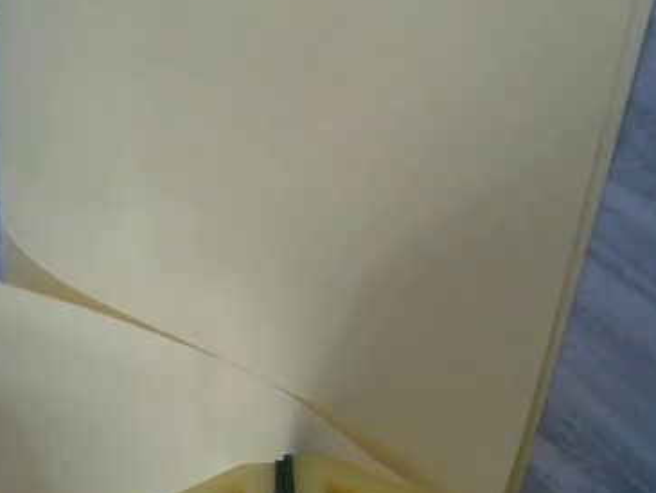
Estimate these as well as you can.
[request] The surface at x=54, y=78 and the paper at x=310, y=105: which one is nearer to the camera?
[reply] The paper at x=310, y=105.
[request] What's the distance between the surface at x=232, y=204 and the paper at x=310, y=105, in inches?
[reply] 0.7 in.
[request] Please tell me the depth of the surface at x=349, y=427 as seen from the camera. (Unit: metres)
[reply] 0.090 m.
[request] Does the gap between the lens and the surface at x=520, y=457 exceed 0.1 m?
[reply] Nope.
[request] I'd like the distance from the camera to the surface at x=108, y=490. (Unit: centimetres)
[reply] 12.4 cm.
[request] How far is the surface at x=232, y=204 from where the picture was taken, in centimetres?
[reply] 9.2 cm.
